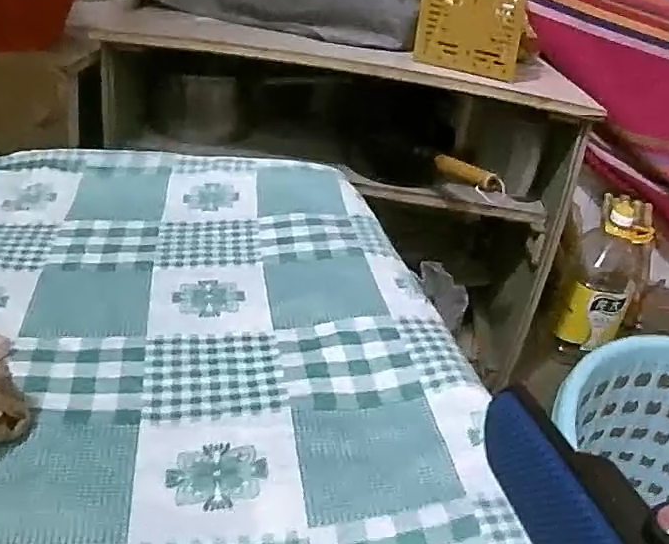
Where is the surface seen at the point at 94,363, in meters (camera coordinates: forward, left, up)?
(0.332, 0.136, -0.055)

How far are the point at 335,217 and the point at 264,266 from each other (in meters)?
0.104

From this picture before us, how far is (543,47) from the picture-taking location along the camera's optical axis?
1102 mm

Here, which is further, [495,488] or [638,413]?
[638,413]

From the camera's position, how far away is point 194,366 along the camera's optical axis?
1.132 ft

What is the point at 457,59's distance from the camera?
83.4 cm

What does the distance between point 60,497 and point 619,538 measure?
0.818ft

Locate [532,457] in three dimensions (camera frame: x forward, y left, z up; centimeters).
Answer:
(9.8, -3.4, -3.2)

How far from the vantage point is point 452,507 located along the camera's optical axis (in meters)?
0.281

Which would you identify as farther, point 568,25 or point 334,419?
point 568,25

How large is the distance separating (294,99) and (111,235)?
2.346 feet

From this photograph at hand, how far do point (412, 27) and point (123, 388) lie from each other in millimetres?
740

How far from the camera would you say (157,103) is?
3.164ft

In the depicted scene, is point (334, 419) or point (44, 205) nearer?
point (334, 419)

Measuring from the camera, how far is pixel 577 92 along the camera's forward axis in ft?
2.888

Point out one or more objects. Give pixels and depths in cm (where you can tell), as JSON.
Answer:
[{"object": "bottle", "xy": [613, 273], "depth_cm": 115.1}, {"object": "low cabinet", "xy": [328, 94]}]

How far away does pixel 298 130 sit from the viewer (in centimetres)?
107.0

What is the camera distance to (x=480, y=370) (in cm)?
113.3
